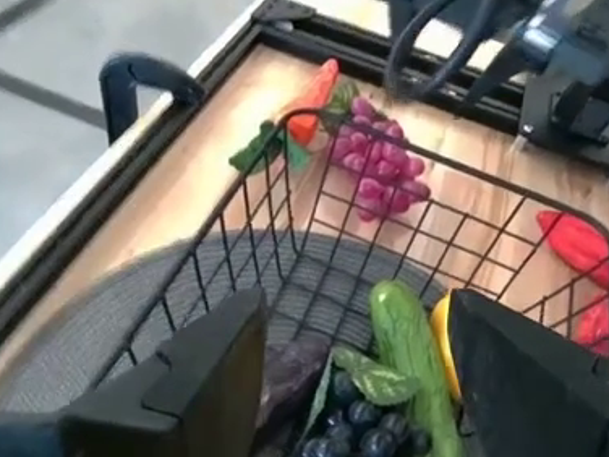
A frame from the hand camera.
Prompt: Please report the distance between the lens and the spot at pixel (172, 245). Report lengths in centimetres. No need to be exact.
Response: Around 41 centimetres.

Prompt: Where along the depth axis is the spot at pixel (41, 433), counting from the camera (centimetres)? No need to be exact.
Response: 4 centimetres.

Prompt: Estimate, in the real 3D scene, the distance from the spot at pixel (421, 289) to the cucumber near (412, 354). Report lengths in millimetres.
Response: It comes to 86 millimetres.

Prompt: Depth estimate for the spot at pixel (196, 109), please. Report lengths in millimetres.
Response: Depth: 501 millimetres.

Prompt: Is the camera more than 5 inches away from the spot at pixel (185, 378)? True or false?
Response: false

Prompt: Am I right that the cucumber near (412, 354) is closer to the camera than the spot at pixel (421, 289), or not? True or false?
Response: true

